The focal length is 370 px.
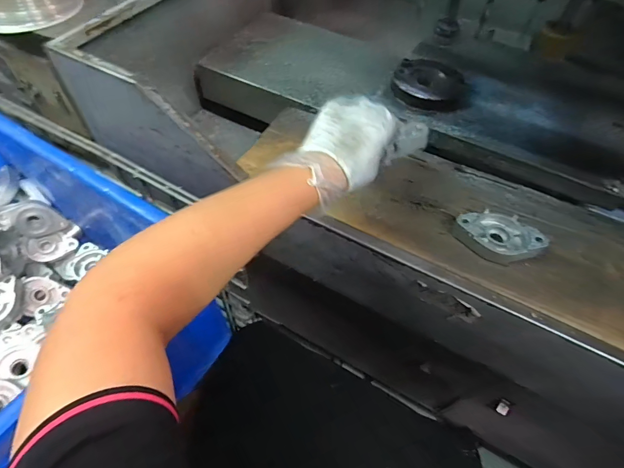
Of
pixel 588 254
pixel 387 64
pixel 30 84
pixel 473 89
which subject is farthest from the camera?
pixel 30 84

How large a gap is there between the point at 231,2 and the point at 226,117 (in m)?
0.217

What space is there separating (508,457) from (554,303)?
0.881 meters

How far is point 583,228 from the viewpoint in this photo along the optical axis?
483mm

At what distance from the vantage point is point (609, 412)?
0.438m

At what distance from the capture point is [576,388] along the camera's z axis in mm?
441

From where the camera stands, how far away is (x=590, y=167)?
52.5cm

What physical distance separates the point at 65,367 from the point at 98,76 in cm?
39.8

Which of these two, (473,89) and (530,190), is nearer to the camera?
(530,190)

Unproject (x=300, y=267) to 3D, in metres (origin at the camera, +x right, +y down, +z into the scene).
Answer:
(-0.018, 0.051, 0.562)

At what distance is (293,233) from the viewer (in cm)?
49.9

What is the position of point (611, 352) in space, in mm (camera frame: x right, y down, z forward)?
(304, 121, 384)

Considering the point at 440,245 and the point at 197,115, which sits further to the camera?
the point at 197,115

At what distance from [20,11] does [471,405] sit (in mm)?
1655

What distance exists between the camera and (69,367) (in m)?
0.198

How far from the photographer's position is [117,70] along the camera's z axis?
1.469 feet

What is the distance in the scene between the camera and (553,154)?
0.541 meters

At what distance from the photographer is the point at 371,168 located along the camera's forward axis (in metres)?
0.386

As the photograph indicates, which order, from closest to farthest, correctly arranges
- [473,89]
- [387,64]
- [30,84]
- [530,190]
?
1. [530,190]
2. [473,89]
3. [387,64]
4. [30,84]

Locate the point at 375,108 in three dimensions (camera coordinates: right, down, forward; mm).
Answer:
(67, -133, 394)

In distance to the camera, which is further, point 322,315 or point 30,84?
point 30,84

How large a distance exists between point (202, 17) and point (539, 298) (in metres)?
0.716

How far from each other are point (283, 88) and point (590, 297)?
21.92 inches
